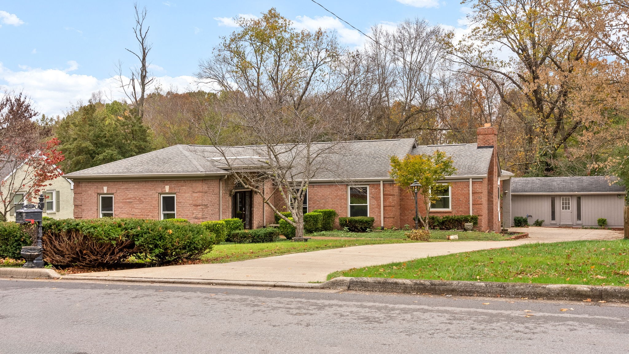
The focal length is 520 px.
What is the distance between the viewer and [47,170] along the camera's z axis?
25.4 m

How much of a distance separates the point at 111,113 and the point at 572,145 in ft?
133

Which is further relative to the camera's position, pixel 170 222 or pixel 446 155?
pixel 446 155

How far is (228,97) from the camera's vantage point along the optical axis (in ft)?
88.1

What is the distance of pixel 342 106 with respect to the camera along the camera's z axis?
1591 inches

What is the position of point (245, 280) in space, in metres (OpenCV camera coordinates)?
(-1.34, 2.01, 10.02)

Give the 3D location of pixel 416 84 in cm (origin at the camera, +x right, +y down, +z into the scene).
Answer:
(903, -821, 4575)

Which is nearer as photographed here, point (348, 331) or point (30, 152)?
point (348, 331)

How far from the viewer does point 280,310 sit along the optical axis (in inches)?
301

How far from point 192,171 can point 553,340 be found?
61.0 ft

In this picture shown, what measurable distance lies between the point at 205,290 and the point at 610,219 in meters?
33.0

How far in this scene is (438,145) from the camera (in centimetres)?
3006

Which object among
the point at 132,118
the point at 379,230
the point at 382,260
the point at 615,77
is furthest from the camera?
the point at 132,118

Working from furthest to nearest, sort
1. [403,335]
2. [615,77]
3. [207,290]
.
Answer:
1. [615,77]
2. [207,290]
3. [403,335]

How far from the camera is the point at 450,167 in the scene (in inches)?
937

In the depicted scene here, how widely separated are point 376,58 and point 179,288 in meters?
39.8

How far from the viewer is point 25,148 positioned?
2236 cm

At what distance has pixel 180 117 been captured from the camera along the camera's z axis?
47.1 metres

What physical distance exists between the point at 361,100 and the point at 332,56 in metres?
4.78

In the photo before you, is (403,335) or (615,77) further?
(615,77)

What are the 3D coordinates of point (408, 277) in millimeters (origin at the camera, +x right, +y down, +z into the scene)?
(1701, 1817, 9289)

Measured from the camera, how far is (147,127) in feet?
130

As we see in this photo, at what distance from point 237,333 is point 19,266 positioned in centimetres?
850
